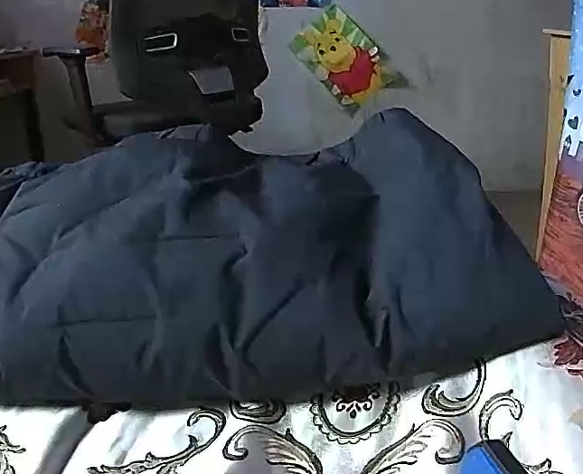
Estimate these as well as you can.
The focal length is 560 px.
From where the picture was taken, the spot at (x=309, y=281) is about 358mm away.
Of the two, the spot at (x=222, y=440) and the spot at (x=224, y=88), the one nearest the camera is the spot at (x=222, y=440).
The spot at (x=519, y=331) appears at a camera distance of 337mm.
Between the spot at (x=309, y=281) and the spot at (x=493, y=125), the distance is 2084mm.
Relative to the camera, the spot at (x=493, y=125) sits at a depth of 2198mm.
